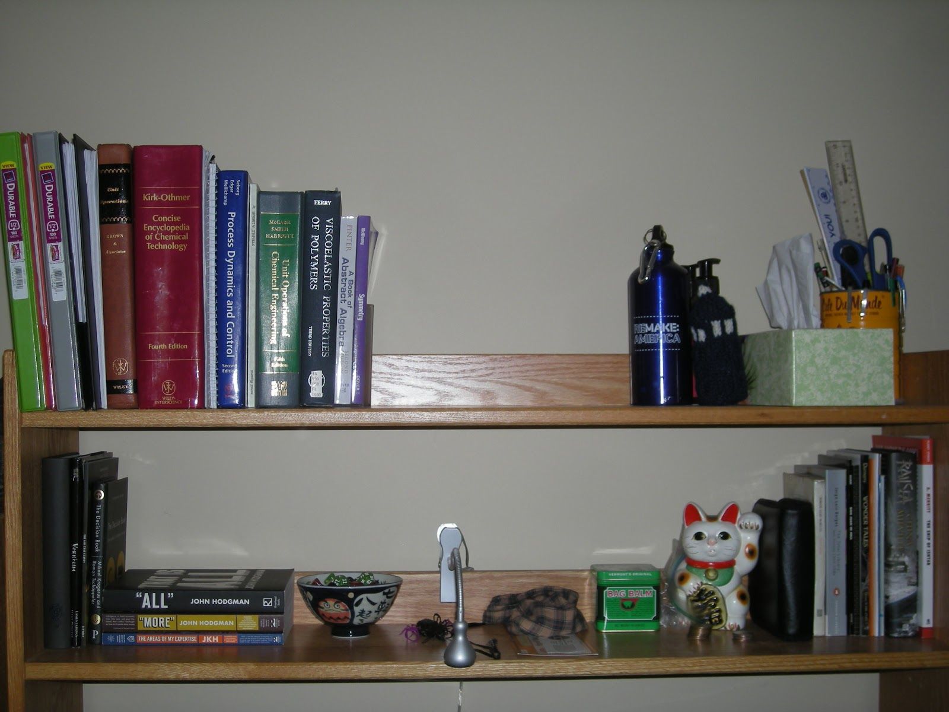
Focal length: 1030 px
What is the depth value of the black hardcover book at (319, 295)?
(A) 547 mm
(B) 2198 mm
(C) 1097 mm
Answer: C
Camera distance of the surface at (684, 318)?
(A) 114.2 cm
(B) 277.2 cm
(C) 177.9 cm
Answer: A
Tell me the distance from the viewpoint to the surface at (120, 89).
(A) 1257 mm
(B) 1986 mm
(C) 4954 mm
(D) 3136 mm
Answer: A
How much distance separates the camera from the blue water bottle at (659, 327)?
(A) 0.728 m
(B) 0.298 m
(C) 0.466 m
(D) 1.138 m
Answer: D
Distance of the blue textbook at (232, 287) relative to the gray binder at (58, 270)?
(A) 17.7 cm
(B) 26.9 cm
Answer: A
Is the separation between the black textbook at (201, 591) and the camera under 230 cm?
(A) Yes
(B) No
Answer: A
